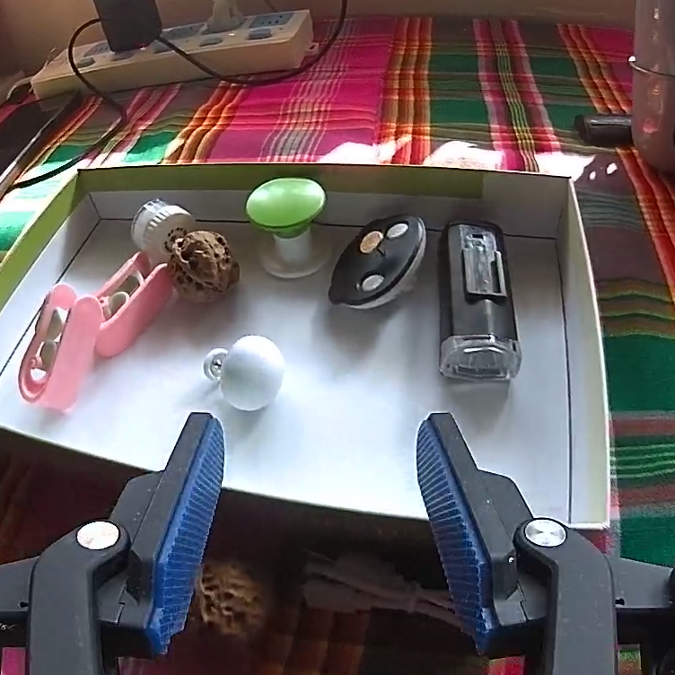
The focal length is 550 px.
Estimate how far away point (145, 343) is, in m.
0.223
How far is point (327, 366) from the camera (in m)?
0.203
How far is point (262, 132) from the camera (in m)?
0.329
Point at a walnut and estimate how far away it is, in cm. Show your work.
Pixel: (201, 257)
Edges: (193, 229), (213, 300)
Size in pixels = sqrt((213 - 193)^2 + (300 - 229)^2) = 74 px
Real size ≈ 3.0 cm
Distance = focal length * real size / size in pixels = 550 * 3.0 / 74 = 22.3 cm
